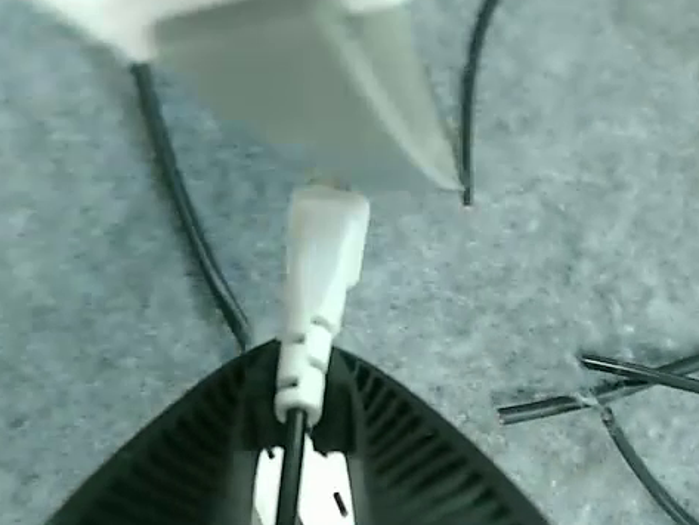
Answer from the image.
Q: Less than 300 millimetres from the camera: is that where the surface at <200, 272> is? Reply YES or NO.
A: YES
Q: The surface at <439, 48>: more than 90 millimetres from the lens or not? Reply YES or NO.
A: YES
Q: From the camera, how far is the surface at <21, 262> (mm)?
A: 190 millimetres
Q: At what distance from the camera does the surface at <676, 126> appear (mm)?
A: 235 millimetres
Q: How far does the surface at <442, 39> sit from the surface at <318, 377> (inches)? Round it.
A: 6 inches
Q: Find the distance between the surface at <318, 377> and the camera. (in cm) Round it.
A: 12 centimetres
